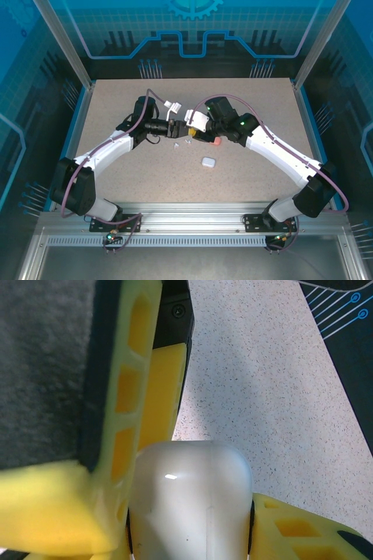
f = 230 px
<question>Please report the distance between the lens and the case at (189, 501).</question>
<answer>6.9 cm</answer>
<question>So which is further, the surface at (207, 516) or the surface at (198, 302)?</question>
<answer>The surface at (198, 302)</answer>
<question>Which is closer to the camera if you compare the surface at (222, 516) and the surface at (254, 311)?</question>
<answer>The surface at (222, 516)</answer>
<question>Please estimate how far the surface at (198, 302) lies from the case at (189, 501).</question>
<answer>43.1 cm</answer>
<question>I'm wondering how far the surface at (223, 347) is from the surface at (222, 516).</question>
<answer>38.5 cm</answer>
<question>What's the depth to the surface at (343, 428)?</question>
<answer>46.7 cm</answer>
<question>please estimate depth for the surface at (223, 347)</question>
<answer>41.4 cm</answer>
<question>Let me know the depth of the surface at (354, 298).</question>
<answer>45.0 cm</answer>
